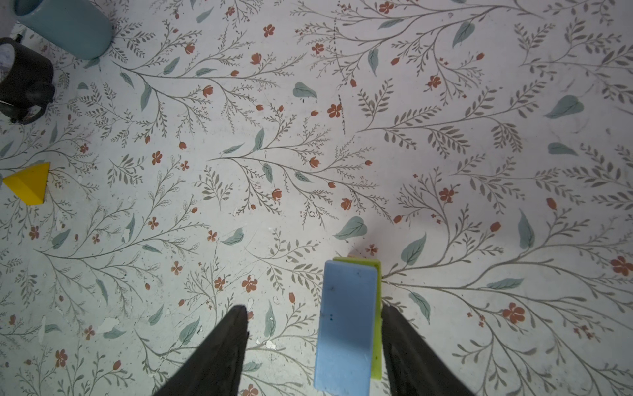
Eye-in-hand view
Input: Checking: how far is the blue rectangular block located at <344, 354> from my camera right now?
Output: 11.5cm from the camera.
